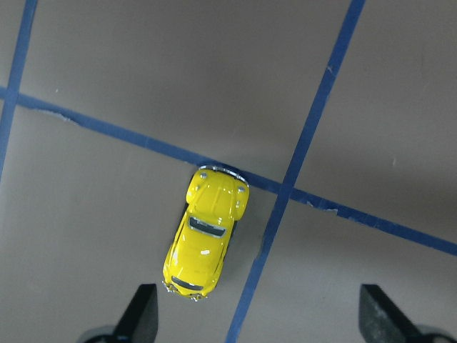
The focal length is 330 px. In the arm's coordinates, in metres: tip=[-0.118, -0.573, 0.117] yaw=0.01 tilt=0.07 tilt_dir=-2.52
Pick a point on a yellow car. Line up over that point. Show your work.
Yellow car: pixel (218, 192)
Spot straight below the gripper: (254, 217)
Gap right in the picture ≈ -0.028 m
Gap up in the picture ≈ 0.028 m
Picture right, in the arm's axes = (cos(yaw), sin(yaw)) = (cos(0.01), sin(0.01)) = (1.000, 0.010)
Picture up, in the arm's axes = (-sin(yaw), cos(yaw)) = (-0.010, 1.000)
Move = gap right × picture right + gap up × picture up = -0.028 × (1.000, 0.010) + 0.028 × (-0.010, 1.000) = (-0.028, 0.028) m
New position = tip + move = (-0.118, -0.573) + (-0.028, 0.028) = (-0.146, -0.545) m
Distance to move = √((-0.028)² + 0.028²) = 0.040 m
Already lined up (within 0.02 m)? 0.040 ≥ 0.02, so no
